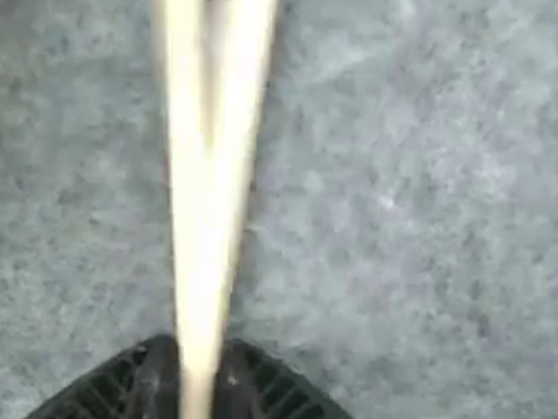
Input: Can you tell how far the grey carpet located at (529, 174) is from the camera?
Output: 5 inches
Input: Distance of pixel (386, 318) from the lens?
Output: 5 inches
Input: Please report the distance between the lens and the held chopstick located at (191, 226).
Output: 4 inches
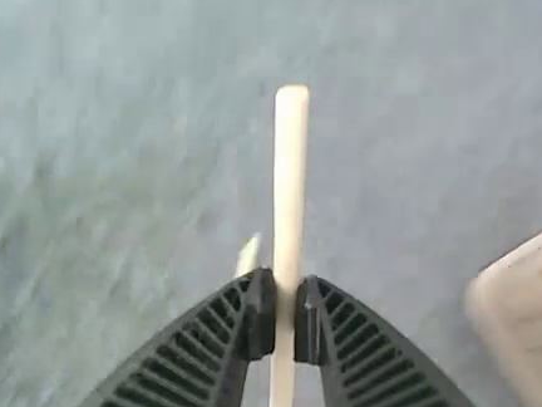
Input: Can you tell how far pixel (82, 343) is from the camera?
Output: 11 inches
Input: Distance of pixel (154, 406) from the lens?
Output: 4 inches
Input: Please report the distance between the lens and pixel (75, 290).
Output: 11 inches
